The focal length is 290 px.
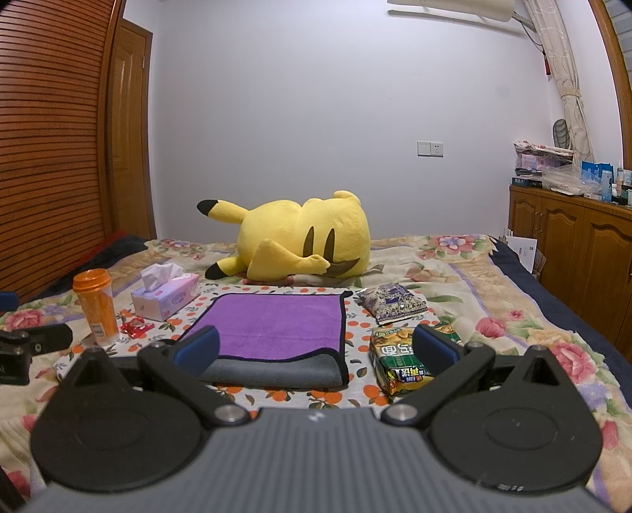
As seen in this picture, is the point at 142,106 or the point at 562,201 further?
the point at 142,106

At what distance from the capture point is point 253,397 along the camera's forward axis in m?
0.354

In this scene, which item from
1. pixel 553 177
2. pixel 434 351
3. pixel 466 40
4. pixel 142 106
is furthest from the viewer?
pixel 142 106

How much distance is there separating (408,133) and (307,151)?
2.138 ft

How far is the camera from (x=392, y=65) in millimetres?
1546

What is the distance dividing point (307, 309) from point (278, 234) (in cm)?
27.0

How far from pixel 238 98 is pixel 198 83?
0.365 meters

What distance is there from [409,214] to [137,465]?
191.4cm

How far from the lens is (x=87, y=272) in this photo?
1.428ft

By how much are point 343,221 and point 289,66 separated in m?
1.455

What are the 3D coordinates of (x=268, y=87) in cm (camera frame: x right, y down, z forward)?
(-32.6, -113.6, 167.3)

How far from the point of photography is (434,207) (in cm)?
178.0

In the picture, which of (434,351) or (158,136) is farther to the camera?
(158,136)

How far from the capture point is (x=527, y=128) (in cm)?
150.3

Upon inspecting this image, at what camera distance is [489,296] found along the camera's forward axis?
2.156 ft

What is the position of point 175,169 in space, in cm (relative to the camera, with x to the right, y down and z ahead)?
(-104.2, -65.7, 190.3)

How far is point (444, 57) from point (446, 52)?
0.054 meters

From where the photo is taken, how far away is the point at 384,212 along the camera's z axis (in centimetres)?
183.2

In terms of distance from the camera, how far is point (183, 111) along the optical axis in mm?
1768

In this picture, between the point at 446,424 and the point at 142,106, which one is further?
the point at 142,106

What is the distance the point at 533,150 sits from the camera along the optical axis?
1.337 m

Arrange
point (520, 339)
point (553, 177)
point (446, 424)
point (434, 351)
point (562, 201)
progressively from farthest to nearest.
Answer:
point (553, 177) → point (562, 201) → point (520, 339) → point (434, 351) → point (446, 424)

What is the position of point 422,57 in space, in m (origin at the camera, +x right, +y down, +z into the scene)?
(0.685, -1.327, 1.498)
